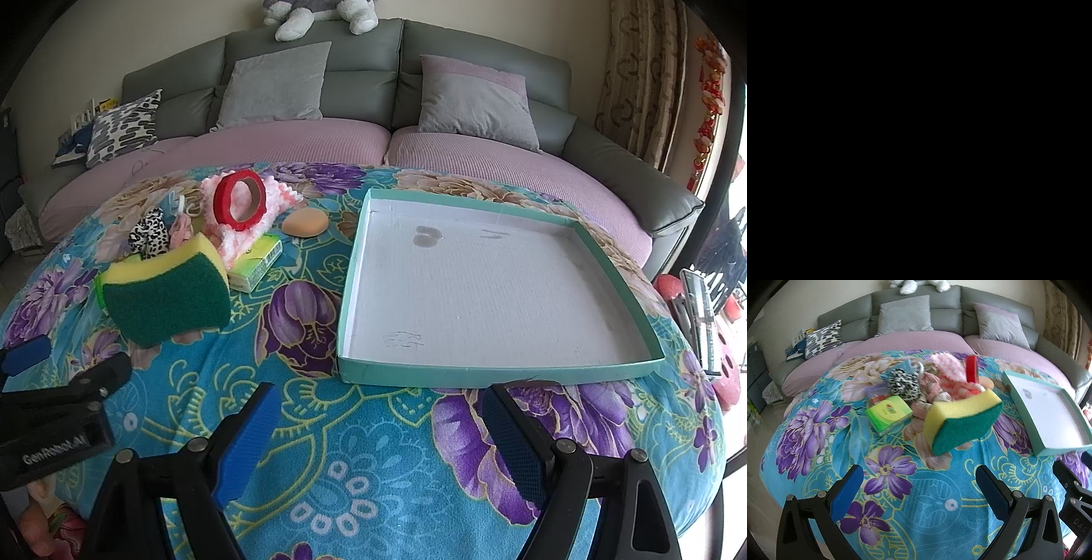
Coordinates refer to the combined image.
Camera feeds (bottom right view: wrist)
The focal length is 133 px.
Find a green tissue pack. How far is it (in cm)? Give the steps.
Position in the image: (889, 413)
Endpoints: (871, 423), (905, 402)
Size in pixels = √((905 − 871)² + (423 − 402)²) = 40 px
Real size ≈ 6.2 cm
Distance = focal length × real size / size in pixels = 133 × 6.2 / 40 = 20.6 cm
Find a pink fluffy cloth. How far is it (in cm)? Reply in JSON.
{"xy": [949, 370], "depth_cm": 22.0}
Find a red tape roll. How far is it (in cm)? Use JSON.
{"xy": [972, 369], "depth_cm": 17.5}
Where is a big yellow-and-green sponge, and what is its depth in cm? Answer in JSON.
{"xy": [962, 422], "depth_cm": 12.1}
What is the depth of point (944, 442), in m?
0.141
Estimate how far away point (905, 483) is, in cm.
14.9
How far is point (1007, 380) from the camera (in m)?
0.244
